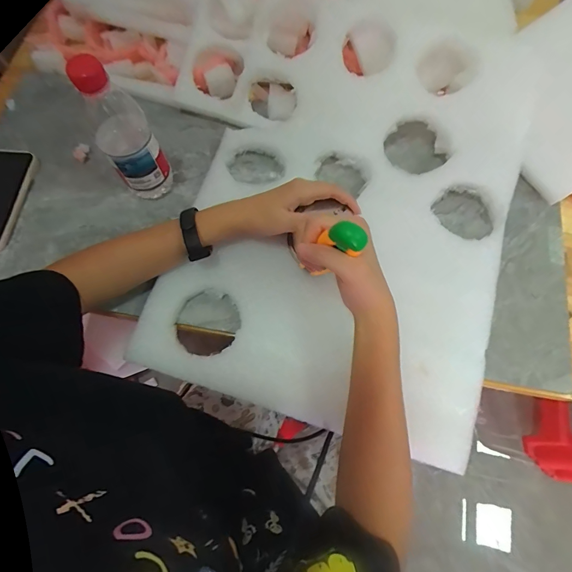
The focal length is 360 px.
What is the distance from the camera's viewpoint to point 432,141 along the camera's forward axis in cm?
50.2

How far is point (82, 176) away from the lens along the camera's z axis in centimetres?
49.9

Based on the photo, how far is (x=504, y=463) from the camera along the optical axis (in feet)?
3.312

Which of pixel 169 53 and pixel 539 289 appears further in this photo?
pixel 169 53

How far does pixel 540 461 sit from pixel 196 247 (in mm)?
1115

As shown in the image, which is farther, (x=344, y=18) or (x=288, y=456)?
(x=288, y=456)

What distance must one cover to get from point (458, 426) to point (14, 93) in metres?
0.774

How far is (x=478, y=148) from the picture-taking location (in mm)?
450

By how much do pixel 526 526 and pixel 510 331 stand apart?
0.872m

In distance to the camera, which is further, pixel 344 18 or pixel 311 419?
pixel 344 18

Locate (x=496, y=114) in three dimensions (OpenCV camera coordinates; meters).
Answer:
(0.262, -0.213, 0.450)

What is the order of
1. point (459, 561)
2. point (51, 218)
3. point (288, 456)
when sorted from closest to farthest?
point (51, 218), point (288, 456), point (459, 561)

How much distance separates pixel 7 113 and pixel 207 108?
12.04 inches

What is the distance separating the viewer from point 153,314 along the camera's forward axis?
1.354 ft

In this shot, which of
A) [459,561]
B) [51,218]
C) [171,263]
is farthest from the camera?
[459,561]

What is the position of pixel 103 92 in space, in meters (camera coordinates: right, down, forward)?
(-0.184, -0.195, 0.365)

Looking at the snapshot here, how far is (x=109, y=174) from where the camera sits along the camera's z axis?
494 mm

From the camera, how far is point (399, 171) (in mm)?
470

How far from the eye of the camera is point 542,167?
44.5cm

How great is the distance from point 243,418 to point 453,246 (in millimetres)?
389

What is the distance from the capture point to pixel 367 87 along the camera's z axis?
47.5cm

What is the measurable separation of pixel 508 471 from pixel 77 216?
3.921 feet

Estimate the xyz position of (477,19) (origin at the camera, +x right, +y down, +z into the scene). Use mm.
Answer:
(280, -388, 529)
